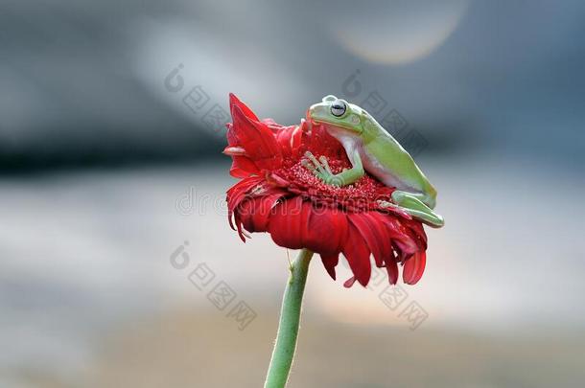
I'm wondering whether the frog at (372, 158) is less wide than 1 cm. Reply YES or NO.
NO.
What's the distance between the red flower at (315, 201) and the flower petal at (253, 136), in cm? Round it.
I get 3 cm.
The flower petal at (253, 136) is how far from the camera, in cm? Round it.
Roughly 26 cm.
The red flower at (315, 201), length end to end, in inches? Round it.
About 3 in, I think.
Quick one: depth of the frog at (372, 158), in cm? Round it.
I'd say 28 cm.
